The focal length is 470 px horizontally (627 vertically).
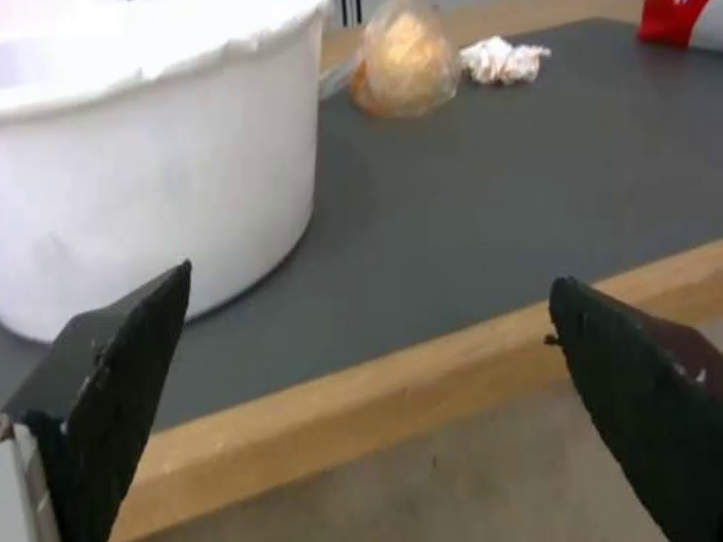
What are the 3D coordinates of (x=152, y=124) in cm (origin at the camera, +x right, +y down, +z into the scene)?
(-7.4, -3.9, 16.3)

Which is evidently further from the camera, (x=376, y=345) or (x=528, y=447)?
(x=528, y=447)

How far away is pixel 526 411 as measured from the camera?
1243 mm

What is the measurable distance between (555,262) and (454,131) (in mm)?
160

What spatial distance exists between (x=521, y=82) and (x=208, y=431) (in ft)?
1.284

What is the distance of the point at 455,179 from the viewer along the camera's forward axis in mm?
310

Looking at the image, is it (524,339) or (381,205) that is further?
(381,205)

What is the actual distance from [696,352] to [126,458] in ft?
0.366

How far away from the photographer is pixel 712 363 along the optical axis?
89 mm

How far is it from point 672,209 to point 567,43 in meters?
0.341

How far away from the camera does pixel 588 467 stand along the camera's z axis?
1121 millimetres

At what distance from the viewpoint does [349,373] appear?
189 millimetres

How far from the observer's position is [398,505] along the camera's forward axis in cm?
106.9

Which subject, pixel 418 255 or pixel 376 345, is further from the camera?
pixel 418 255

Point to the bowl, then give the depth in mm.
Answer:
(101, 146), 159 mm

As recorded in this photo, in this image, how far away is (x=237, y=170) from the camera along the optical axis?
19.3 cm

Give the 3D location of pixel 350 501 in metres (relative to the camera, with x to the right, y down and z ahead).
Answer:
(-0.026, 0.405, 1.082)

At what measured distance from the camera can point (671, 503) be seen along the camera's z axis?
0.088 m
